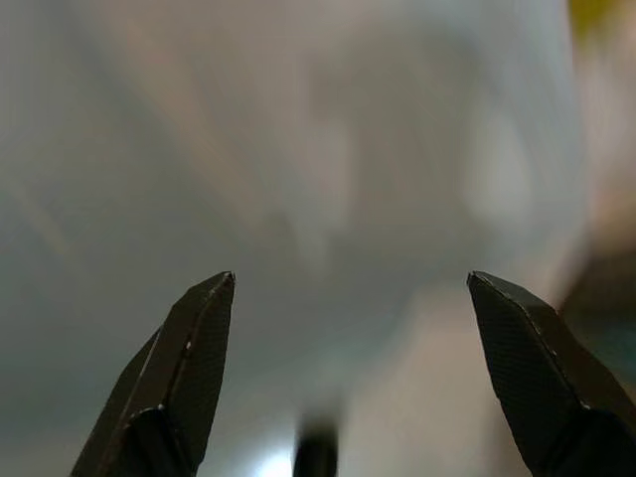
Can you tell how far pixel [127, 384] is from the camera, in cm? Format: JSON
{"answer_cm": 7.0}
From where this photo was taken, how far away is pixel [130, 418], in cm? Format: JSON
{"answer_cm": 6.4}
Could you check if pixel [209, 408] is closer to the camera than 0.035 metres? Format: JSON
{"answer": false}
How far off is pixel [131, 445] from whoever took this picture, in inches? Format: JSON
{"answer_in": 2.5}
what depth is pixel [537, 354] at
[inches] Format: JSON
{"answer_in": 3.0}
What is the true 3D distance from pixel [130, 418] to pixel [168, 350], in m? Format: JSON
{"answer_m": 0.014}
